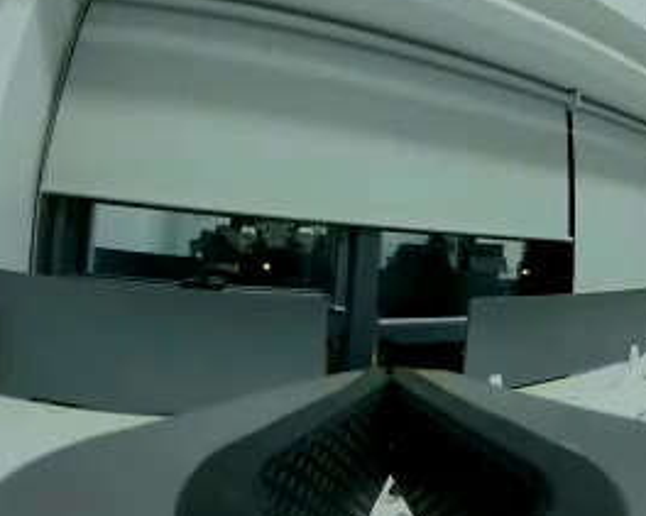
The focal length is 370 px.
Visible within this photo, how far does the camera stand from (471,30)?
91.3cm

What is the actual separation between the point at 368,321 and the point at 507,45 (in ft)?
3.239

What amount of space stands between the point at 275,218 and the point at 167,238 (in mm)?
350

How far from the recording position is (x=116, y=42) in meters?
0.873

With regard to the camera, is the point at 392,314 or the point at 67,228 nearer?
the point at 67,228

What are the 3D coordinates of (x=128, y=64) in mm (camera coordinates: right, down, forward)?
(-551, -504, 886)

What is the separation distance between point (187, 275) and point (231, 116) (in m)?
0.486

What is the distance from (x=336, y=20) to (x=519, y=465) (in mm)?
1158

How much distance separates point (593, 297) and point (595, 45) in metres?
0.931

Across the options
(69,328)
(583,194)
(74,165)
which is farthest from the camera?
(583,194)

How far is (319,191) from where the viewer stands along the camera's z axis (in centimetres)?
101.5

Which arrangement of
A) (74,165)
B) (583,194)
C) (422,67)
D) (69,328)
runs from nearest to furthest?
(69,328) → (74,165) → (422,67) → (583,194)

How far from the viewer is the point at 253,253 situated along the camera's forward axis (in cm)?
113.2

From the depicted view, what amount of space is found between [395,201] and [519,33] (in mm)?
672

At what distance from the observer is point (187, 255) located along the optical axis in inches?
43.56

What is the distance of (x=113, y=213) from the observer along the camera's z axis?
3.536 ft

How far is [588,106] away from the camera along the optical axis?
1180 mm

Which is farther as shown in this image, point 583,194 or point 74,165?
point 583,194

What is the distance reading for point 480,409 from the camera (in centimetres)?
8.5

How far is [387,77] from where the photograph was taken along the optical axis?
1035mm

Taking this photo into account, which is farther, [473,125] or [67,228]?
[473,125]

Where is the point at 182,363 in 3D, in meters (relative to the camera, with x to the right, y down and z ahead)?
(-0.264, 0.199, 0.690)

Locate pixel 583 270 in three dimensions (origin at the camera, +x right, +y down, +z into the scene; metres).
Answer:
(1.010, 0.080, 1.237)
